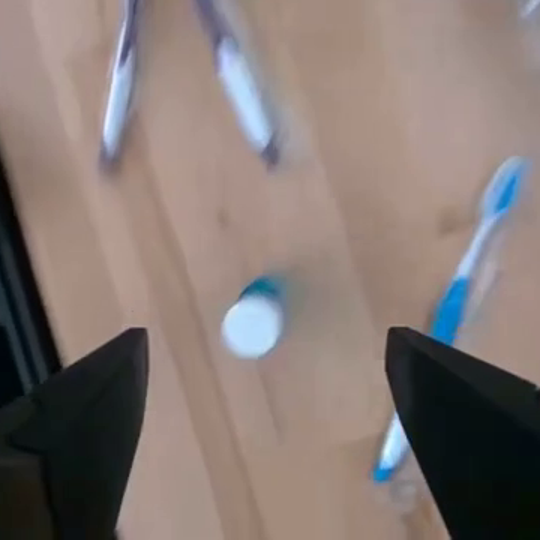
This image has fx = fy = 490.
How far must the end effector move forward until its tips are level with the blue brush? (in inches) I'd say 5.7 inches.
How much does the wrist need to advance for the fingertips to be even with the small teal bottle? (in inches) Looks like 3.0 inches.
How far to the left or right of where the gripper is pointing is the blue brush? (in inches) 5.0 inches to the right to line up with the blue brush.
